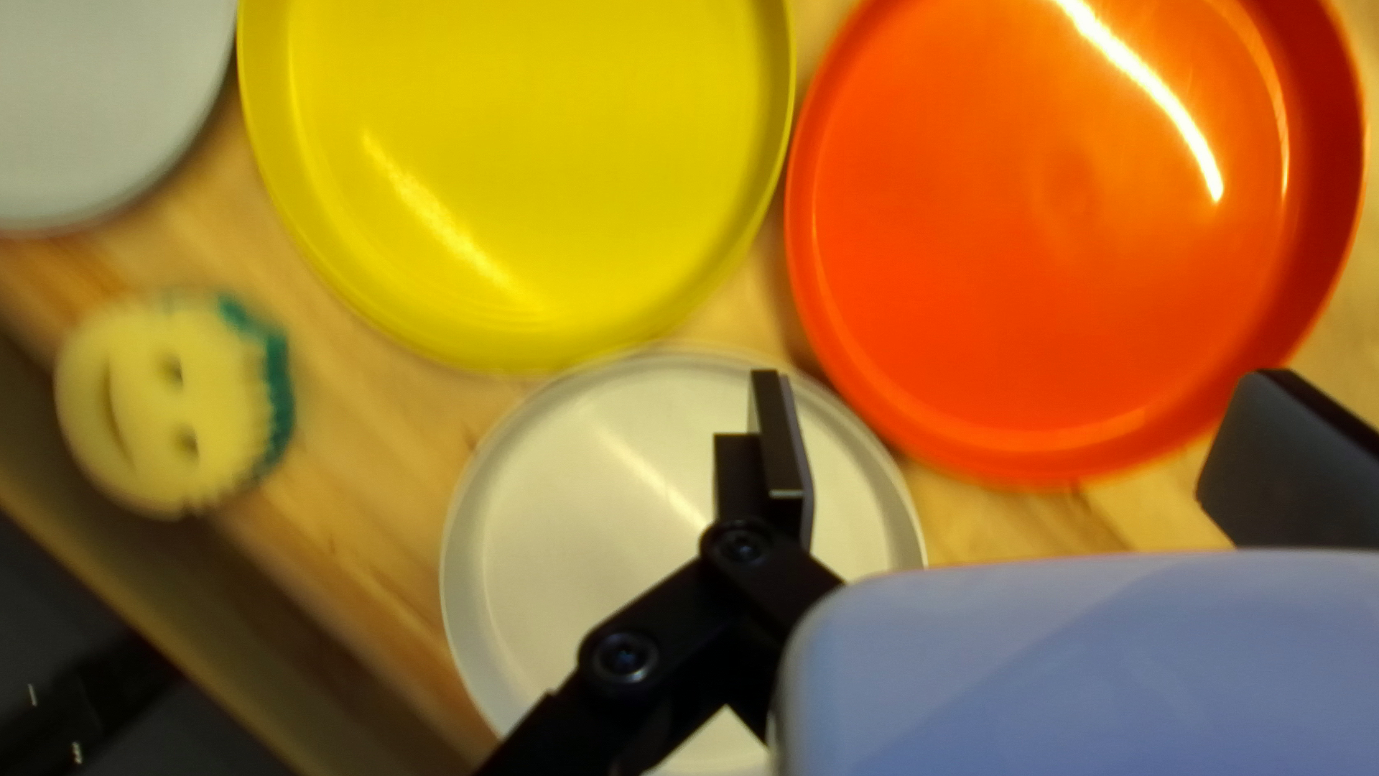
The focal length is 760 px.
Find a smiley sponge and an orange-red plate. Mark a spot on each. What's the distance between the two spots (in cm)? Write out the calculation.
Smiley sponge: at (169, 378), depth ≈ 36.7 cm
Orange-red plate: at (1079, 160), depth ≈ 35.7 cm
Difference across the image ≈ 44.3 cm
Depth difference = 36.7 - 35.7 = 1.0 cm
Straight-line distance = √(difference across the image² + depth difference²) = √(44.3² + 1.0²) = 44.3 cm
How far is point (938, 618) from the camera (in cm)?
7.3
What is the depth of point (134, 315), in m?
0.36
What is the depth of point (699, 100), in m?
0.36
